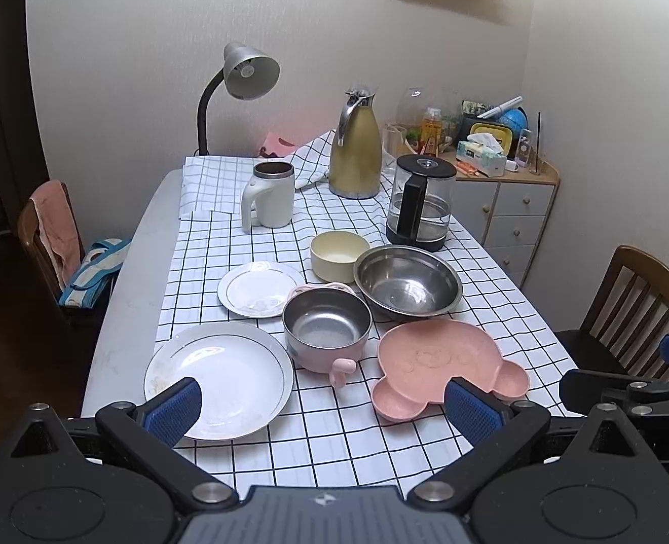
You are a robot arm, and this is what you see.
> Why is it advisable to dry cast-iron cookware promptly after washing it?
Prompt drying helps to prevent the iron from rusting.
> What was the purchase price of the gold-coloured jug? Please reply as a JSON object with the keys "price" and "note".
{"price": null, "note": "The purchase price cannot be determined from the photo."}
> what depth is the large white plate at x=219, y=381 at
[cm] Leave out the unit.
48.9
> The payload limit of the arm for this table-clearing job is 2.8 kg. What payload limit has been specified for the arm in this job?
The specified payload limit for the arm is 2.8 kg.
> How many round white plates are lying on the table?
There are two round white plates on the table.
> Check which of the pink bear-shaped plate at x=445, y=365 and the wide steel bowl at x=408, y=281 is farther from the camera.
wide steel bowl
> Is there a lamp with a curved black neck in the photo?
Yes, there is.
